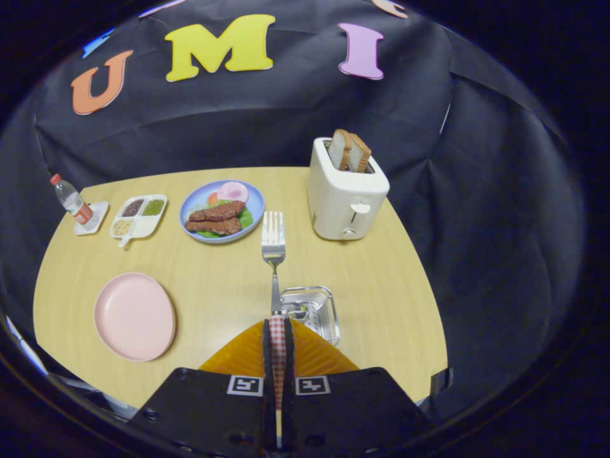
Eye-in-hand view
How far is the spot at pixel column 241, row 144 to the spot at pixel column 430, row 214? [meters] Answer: 0.786
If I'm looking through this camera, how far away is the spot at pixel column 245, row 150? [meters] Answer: 0.649
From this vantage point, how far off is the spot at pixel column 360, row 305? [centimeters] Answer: 34.8
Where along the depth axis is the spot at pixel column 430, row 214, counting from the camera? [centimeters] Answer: 72.9
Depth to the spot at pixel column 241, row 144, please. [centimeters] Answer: 62.5
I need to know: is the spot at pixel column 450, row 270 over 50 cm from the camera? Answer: yes
